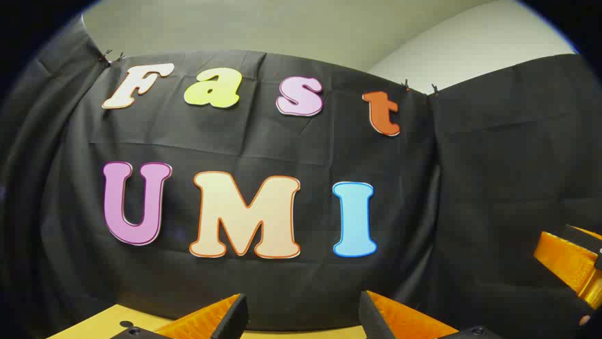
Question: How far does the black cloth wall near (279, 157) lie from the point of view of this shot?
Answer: 0.683 m

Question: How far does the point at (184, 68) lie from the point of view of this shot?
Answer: 0.738 m

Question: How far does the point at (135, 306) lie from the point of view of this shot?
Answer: 0.455 m

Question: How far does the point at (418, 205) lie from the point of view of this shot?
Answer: 0.743 m

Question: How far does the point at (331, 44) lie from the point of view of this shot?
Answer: 1.857 m

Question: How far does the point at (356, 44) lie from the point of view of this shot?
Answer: 1.821 m

